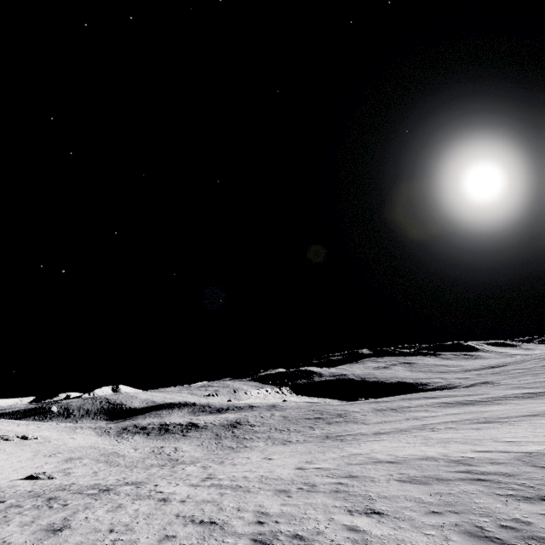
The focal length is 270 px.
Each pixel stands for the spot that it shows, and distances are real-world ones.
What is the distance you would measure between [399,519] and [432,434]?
16.4m

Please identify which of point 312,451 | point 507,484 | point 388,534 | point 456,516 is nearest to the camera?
point 388,534

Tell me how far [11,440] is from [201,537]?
46.6 m

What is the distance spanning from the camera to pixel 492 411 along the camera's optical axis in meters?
32.8

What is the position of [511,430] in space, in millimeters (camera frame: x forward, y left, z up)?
(16203, -14203, -9393)

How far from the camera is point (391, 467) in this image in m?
10.9

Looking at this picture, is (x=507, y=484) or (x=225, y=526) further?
(x=507, y=484)

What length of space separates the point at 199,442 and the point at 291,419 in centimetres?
1839

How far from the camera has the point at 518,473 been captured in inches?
326

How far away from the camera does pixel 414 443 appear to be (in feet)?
54.3

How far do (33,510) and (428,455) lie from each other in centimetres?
1577

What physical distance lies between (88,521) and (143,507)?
160cm

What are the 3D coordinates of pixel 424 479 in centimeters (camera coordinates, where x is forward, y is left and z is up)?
(880, -491, -670)

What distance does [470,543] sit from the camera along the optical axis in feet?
16.3

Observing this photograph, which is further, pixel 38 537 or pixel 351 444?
pixel 351 444

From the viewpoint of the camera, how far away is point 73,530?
7.07m

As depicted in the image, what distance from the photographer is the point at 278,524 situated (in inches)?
252

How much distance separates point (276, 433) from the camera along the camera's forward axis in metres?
39.3

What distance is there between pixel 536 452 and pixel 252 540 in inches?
458

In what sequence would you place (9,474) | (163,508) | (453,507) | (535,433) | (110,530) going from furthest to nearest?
(9,474) > (535,433) > (163,508) > (110,530) > (453,507)

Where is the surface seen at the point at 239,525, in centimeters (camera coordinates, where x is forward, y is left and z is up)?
(650, 78, -605)

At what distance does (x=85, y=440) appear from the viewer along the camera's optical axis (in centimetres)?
4412

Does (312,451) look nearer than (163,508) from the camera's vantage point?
No
